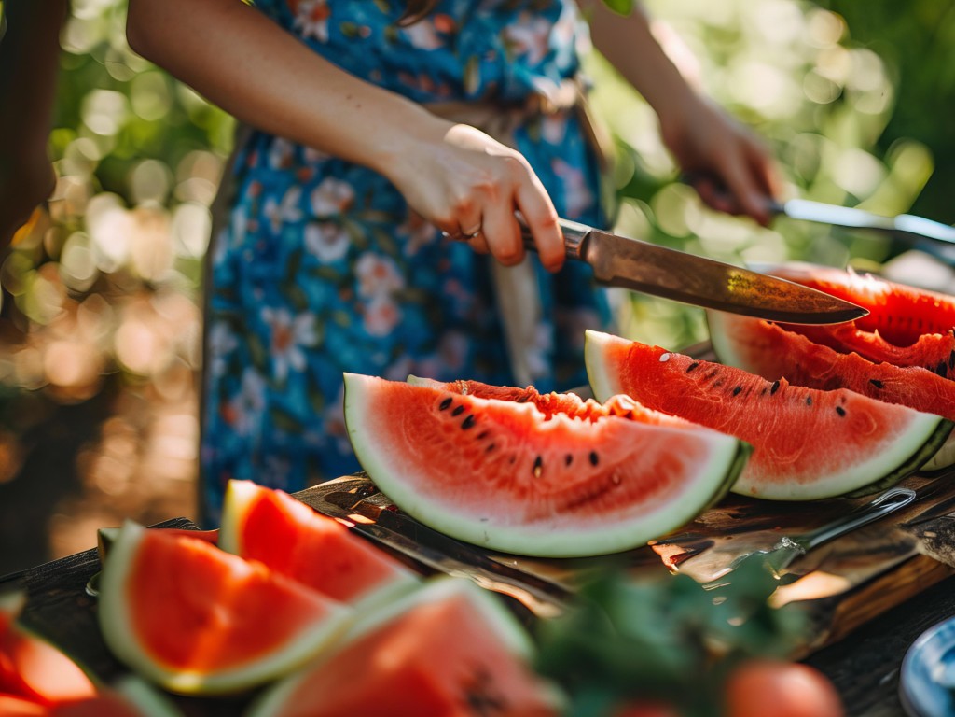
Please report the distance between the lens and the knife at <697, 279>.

85.3 cm.

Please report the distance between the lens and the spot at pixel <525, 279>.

101.0 cm.

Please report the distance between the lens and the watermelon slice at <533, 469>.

77.1 cm.

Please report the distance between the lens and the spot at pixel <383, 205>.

99.7 cm.

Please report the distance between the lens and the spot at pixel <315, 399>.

100.7 cm.

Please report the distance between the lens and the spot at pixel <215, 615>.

65.1 cm.

